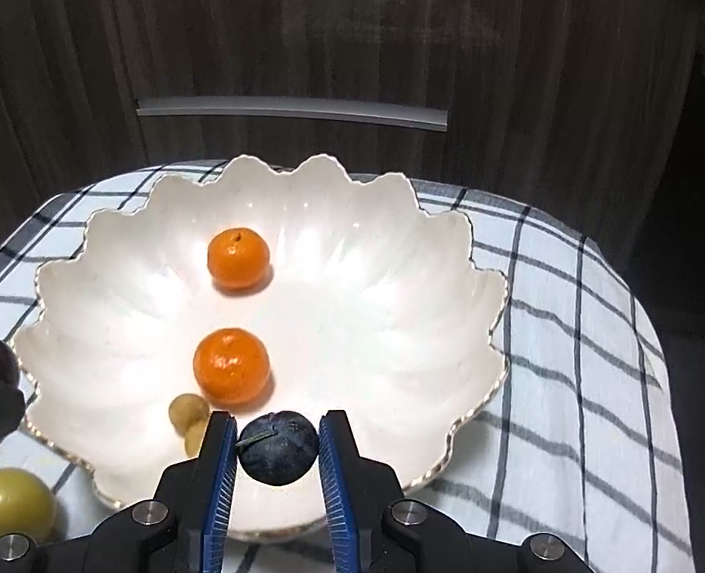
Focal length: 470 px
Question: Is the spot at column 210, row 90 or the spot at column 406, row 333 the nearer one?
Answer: The spot at column 406, row 333

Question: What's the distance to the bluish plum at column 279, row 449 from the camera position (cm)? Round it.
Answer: 11 cm

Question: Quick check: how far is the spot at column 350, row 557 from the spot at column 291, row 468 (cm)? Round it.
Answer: 4 cm

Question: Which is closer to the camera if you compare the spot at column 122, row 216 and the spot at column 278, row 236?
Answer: The spot at column 122, row 216

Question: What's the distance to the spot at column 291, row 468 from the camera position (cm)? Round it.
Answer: 11 cm

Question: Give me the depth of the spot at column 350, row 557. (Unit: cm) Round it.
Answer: 7 cm

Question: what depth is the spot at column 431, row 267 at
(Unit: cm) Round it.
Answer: 30 cm

